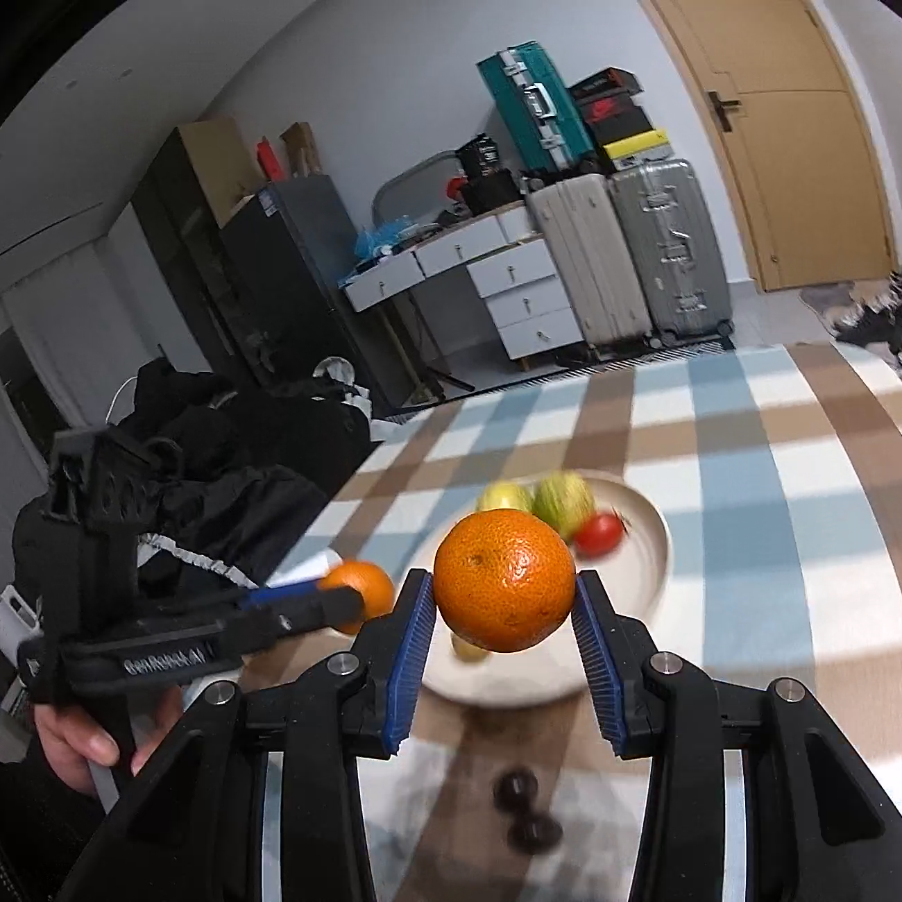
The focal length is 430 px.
Quick check: is the orange seen at 503,571 too wide for fingers that open to 0.092 metres? Reply YES or NO. NO
Would getting the plate seen at 634,571 to the orange seen at 503,571 involve moving it closer to the camera or farther from the camera? closer
left or right: which way must the plate seen at 634,571 shift to be centred horizontally in the frame? left
